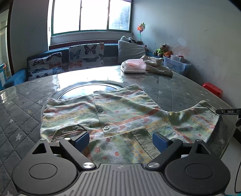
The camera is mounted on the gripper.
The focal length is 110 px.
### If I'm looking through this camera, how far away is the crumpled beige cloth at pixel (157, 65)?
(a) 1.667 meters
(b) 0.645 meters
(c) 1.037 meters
b

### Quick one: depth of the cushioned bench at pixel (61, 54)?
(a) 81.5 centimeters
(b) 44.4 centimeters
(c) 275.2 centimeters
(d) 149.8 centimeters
d

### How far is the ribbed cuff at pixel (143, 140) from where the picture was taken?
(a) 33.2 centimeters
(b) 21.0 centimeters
b

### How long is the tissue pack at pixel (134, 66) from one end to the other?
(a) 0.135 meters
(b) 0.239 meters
a

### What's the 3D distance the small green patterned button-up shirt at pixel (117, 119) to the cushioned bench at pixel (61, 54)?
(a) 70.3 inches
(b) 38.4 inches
a

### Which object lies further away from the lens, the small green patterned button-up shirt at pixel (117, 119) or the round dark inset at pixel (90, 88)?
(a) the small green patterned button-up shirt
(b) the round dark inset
b

